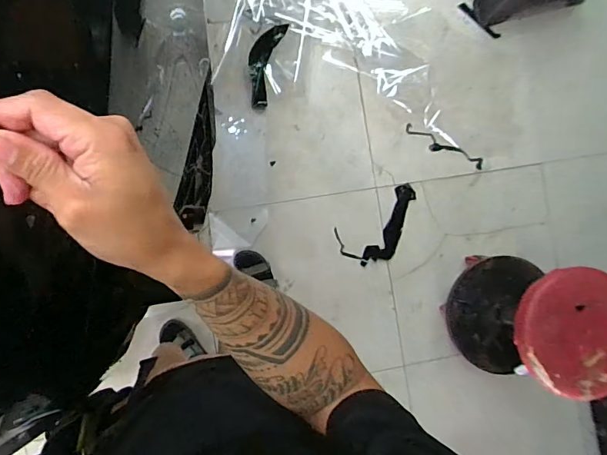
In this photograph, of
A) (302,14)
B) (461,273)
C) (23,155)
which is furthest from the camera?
(461,273)

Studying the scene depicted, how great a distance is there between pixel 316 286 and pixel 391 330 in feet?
0.98

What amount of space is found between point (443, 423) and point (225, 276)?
4.959 ft

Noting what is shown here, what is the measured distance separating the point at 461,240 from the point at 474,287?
0.554 feet

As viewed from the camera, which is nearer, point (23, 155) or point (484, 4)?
point (23, 155)

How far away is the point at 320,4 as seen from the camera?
1.39 meters

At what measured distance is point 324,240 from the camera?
4.815 ft

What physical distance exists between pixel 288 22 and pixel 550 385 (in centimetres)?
126.0

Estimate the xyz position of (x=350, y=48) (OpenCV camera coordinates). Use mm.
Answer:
(152, -584, 1440)

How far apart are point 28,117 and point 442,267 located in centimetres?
147.4

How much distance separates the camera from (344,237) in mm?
1480

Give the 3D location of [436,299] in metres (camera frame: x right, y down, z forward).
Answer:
(0.443, 0.240, 1.488)

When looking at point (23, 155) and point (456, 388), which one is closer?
point (23, 155)

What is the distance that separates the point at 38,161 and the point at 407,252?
1.40 metres

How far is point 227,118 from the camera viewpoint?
140.0 cm

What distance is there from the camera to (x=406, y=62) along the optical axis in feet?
4.85

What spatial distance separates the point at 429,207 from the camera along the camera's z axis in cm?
155.7

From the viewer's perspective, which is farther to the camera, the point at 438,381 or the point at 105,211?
the point at 438,381

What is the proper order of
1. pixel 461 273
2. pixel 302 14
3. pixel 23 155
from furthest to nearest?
1. pixel 461 273
2. pixel 302 14
3. pixel 23 155

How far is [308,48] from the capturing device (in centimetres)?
141.2

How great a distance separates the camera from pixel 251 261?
134.8 centimetres

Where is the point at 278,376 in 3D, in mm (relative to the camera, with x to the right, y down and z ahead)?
(-20, 117, 341)

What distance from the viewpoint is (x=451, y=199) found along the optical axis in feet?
5.14
